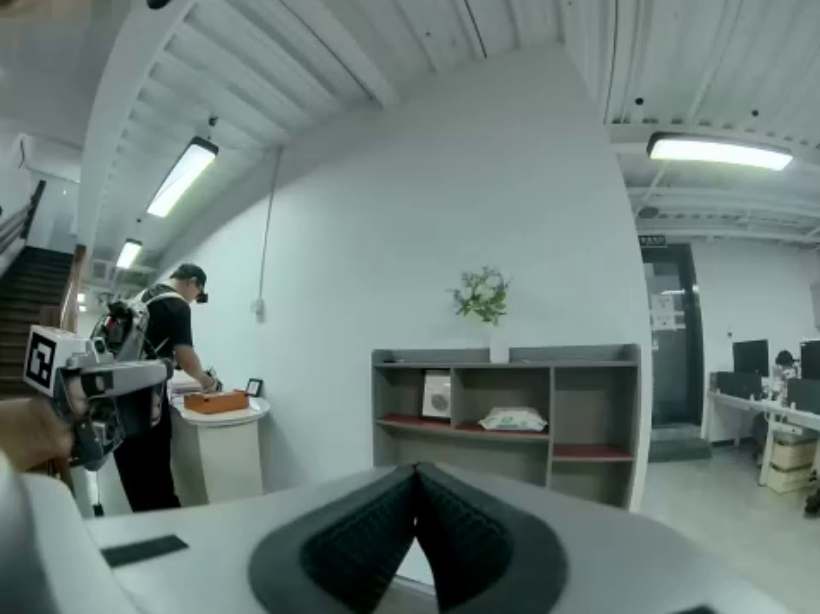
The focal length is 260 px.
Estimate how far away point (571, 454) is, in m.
0.675
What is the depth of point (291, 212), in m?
1.503
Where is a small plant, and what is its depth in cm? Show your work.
Location: (482, 296)
Endpoints: (474, 314), (488, 268)
Apparent size = √((488 − 474)² + (314 − 268)²) = 48 px
Real size ≈ 15.7 cm
Distance = focal length × real size / apparent size = 260 × 15.7 / 48 = 85.0 cm
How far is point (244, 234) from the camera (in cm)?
174.9
